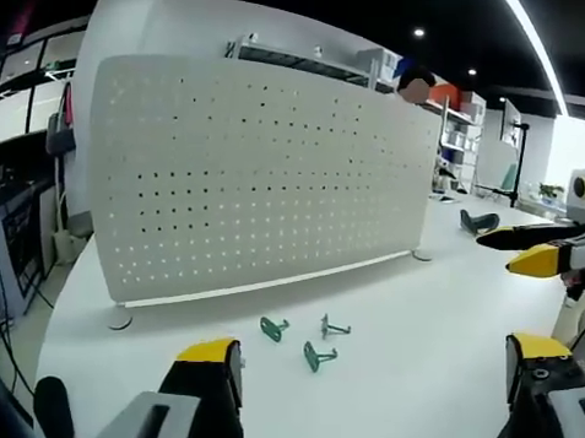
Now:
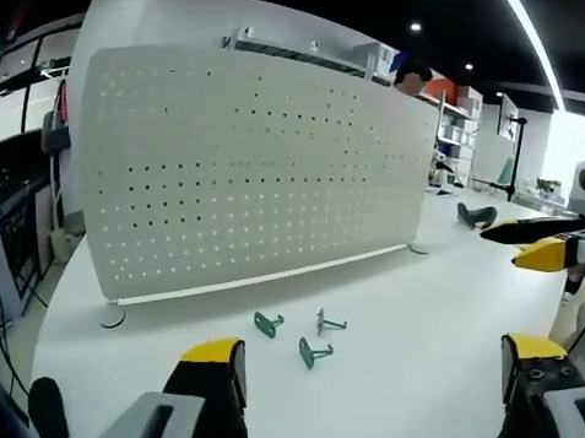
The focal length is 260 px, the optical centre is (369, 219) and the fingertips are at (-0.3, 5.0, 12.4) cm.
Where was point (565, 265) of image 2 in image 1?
[559, 271]
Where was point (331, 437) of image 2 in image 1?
out of view
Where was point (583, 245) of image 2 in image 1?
[575, 252]
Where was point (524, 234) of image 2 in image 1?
[519, 241]
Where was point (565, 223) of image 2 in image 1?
[560, 230]
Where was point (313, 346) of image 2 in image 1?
[318, 349]
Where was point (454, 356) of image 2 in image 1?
[456, 361]
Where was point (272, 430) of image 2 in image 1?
[276, 430]
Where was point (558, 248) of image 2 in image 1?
[551, 254]
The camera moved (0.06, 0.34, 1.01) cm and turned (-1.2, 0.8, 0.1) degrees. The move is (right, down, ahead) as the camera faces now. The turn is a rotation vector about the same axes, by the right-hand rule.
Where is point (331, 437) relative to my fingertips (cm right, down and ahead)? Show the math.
In image 1: out of view, so can't triangulate
Estimated depth ≈ 18.2 cm
Right of the camera ≈ -3.6 cm
Down from the camera ≈ 20.9 cm
Offset = (right, down, depth) - fingertips = (-3.6, 20.9, 18.2) - (-0.3, 5.0, 12.4) = (-3.3, 15.9, 5.8) cm
Between the fingers? no
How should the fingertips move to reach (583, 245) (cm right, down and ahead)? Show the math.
In image 1: (575, 252)
Lens distortion: too large to triangulate
Estimated depth ≈ 16.3 cm
Right of the camera ≈ 18.0 cm
Down from the camera ≈ 2.2 cm
Offset = (right, down, depth) - fingertips = (18.0, 2.2, 16.3) - (-0.3, 5.0, 12.4) = (18.3, -2.8, 3.9) cm
Between the fingers? no
